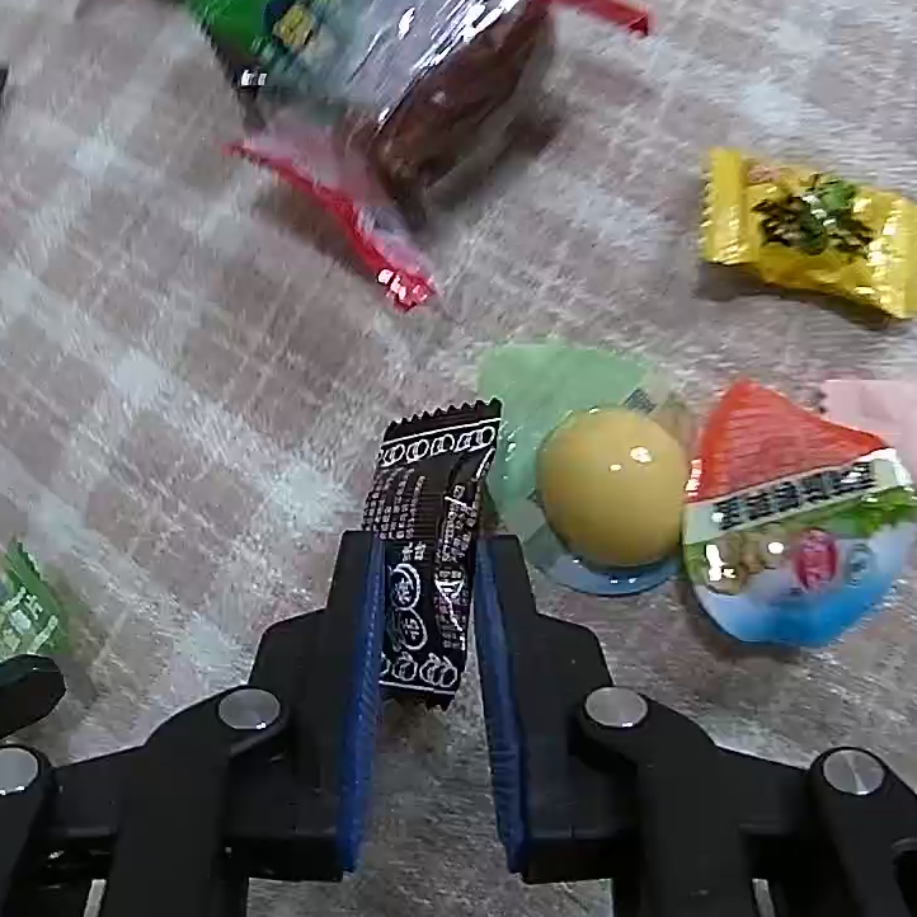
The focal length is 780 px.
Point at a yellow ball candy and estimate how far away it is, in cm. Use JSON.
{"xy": [607, 470], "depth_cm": 12.6}
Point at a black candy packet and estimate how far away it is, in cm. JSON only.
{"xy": [424, 506], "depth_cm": 12.9}
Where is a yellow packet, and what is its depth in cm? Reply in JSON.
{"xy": [812, 230], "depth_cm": 12.9}
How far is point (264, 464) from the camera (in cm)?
15.7
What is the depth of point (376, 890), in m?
0.13
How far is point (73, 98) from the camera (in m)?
0.19
